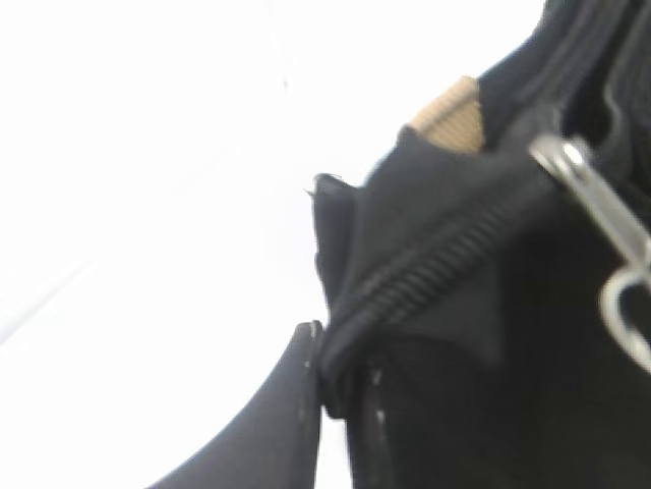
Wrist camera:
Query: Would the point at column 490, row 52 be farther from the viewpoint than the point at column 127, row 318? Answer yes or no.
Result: Yes.
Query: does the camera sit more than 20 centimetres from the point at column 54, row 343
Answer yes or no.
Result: Yes.
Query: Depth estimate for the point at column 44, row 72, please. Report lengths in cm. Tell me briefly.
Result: It's roughly 37.9 centimetres from the lens.
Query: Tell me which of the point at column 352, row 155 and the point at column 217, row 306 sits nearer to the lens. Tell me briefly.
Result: That's the point at column 217, row 306.
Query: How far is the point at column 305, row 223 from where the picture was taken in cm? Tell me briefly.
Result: I'd estimate 39.0 centimetres.
